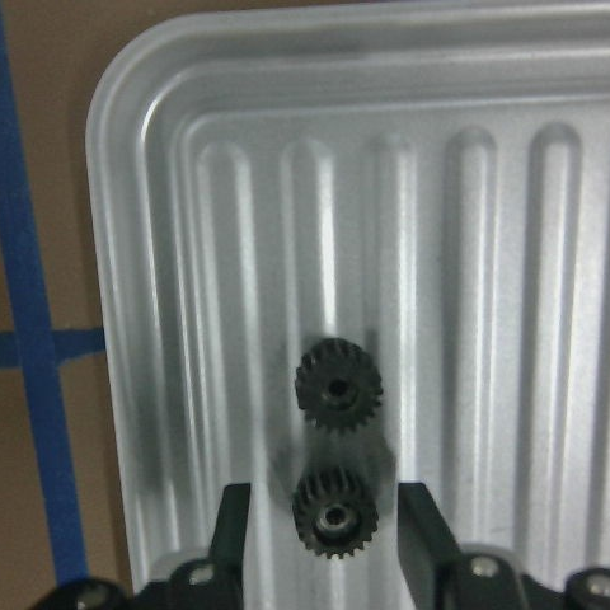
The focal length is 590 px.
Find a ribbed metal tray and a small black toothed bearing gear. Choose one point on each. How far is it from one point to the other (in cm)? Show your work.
Ribbed metal tray: pixel (440, 184), depth ≈ 14.5 cm
Small black toothed bearing gear: pixel (333, 505), depth ≈ 15.5 cm
Gap across the image ≈ 8.6 cm
Depth gap = 15.5 − 14.5 = 1.0 cm
Distance = √(gap across the image² + depth gap²) = √(8.6² + 1.0²) = 8.7 cm
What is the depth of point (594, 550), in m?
0.164
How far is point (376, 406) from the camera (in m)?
0.145
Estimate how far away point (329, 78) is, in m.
0.141
